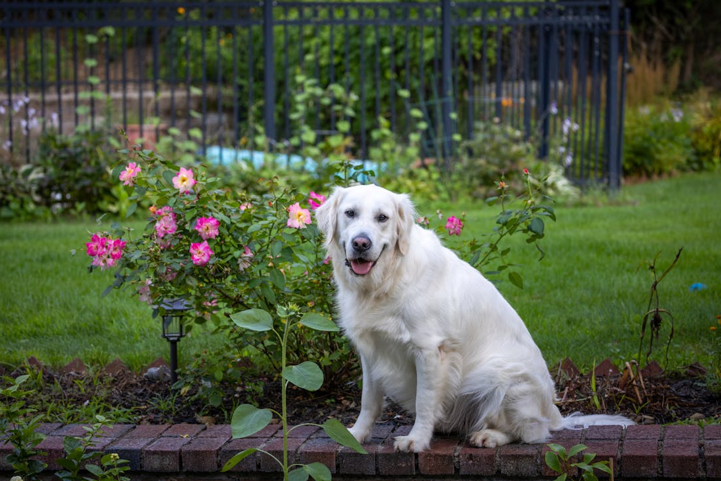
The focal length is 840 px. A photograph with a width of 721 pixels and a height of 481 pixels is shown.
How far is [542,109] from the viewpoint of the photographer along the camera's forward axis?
10.8 m

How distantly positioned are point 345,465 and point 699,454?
1.22 m

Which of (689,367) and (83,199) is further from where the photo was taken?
(83,199)

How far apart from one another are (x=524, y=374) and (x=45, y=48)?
47.7 feet

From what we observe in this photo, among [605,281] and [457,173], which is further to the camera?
[457,173]

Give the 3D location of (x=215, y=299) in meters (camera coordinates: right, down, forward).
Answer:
(-0.64, 0.26, 3.73)

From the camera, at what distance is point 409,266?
3.10 metres

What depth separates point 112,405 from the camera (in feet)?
12.4

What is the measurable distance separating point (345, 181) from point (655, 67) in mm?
15224

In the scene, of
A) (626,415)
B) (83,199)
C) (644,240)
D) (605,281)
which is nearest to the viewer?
(626,415)

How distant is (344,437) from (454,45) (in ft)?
38.0

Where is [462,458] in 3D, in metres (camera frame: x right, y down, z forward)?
(0.36, 0.77, 2.98)

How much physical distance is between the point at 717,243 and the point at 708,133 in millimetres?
6669

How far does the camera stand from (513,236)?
7.28 m

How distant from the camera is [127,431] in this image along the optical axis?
130 inches

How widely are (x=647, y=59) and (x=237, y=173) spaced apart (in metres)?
13.5

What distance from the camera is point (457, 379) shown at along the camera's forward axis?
10.3 ft

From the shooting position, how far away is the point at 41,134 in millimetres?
9442

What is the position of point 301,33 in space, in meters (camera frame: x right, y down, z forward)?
(-0.71, -2.46, 10.01)

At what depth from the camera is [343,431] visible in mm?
2753

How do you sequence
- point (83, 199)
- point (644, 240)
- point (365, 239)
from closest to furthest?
point (365, 239)
point (644, 240)
point (83, 199)

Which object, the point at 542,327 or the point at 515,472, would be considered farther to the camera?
the point at 542,327

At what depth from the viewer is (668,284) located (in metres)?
5.55
